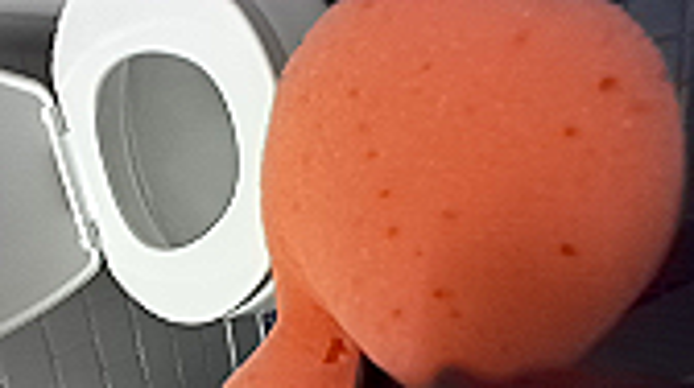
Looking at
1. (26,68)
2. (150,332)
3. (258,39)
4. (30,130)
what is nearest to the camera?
(258,39)

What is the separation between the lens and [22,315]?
463mm

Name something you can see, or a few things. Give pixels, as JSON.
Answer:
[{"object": "sponge", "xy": [464, 187]}]

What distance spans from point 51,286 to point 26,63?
460 millimetres

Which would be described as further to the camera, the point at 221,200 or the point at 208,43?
the point at 221,200

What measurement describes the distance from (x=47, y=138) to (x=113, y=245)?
0.580 ft

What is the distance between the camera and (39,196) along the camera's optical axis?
1.599 ft

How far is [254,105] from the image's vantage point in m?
0.206

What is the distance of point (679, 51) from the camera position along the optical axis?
397 millimetres

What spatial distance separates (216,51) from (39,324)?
2.598 feet

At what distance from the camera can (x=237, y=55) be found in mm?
204

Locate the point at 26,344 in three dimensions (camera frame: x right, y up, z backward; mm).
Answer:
(-603, -287, -695)

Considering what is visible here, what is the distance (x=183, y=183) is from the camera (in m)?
0.530

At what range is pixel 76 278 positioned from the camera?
19.69 inches

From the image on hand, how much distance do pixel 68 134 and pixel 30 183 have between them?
83 mm

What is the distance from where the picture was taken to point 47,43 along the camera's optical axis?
0.678 m

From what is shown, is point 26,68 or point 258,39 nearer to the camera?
point 258,39

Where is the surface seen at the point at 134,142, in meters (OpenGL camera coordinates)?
(-0.280, 0.076, -0.497)
